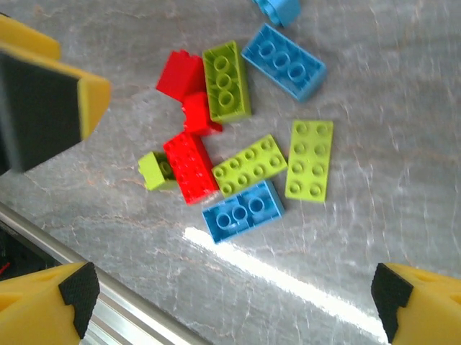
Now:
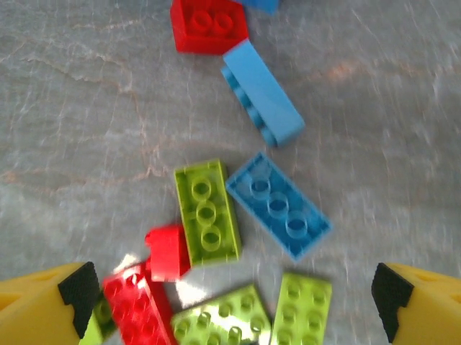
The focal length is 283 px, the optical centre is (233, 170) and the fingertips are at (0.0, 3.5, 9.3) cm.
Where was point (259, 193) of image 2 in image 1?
[266, 55]
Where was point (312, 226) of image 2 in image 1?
[308, 69]
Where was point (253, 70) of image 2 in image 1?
out of view
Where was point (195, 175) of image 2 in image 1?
[217, 55]
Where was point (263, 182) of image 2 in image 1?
[269, 47]
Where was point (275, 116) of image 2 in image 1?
out of view
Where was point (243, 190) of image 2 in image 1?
[254, 56]
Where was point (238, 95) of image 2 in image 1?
out of view
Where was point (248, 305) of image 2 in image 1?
[267, 147]
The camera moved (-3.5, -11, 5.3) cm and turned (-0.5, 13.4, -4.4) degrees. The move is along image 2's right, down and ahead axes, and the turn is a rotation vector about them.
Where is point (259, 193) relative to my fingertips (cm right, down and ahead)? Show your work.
In image 1: (266, 55)
Lens distortion: small
With the camera's turn undone = (266, 55) rotated by (0.5, -13.4, 4.4) degrees = (208, 53)
Shift in y = 53 - 193 = -140 px
Pixels from centre = 53 - 170 = -117 px
Depth = (focal length * move down - pixels from centre * move ahead) / shift = (283 * (-11) - (-117) * 5.3) / (-140) = (-3113 - (-620.1)) / (-140) = -2492.9 / (-140) = 17.8 cm
Right of the camera = (x - centre x) * depth / focal length = (259 - 233) * 17.8 / 283 = 1.6 cm
Down from the camera = (y - centre y) * depth / focal length = (193 - 170) * 17.8 / 283 = 1.4 cm
Offset = (right, down, depth) - fingertips = (1.6, 1.4, 17.8) - (0.0, 3.5, 9.3) = (1.6, -2.1, 8.5) cm
Between the fingers? no
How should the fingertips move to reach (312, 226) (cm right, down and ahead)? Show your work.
In image 1: (308, 69)
Lens distortion: small
With the camera's turn undone = (308, 69) rotated by (0.5, -13.4, 4.4) degrees = (248, 73)
Shift in y = 73 - 226 = -153 px
Pixels from centre = 73 - 170 = -97 px
Depth = (focal length * move down - pixels from centre * move ahead) / shift = (283 * (-11) - (-97) * 5.3) / (-153) = (-3113 - (-514.1)) / (-153) = -2598.9 / (-153) = 17.0 cm
Right of the camera = (x - centre x) * depth / focal length = (312 - 233) * 17.0 / 283 = 4.7 cm
Down from the camera = (y - centre y) * depth / focal length = (226 - 170) * 17.0 / 283 = 3.4 cm
Offset = (right, down, depth) - fingertips = (4.7, 3.4, 17.0) - (0.0, 3.5, 9.3) = (4.7, -0.1, 7.7) cm
Between the fingers? no
